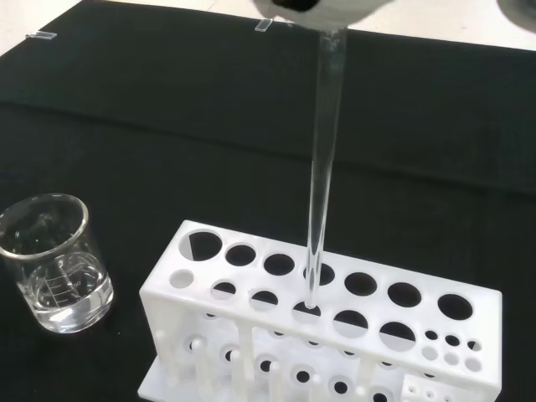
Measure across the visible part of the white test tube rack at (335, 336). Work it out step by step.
True size ≈ 23.5 cm
Edge pixels: (145, 311), (502, 311)
Size in the image = 502 − 145 = 357 px
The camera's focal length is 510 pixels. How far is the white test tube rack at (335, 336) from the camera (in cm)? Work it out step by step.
Distance from the camera = focal length × true size / size in the image = 510 × 23.5 / 357 = 33.6 cm
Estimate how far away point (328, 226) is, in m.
0.505
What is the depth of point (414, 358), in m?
0.303
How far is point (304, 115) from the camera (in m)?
0.651
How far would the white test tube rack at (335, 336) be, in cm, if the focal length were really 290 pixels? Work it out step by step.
Distance from the camera = focal length × true size / size in the image = 290 × 23.5 / 357 = 19.1 cm
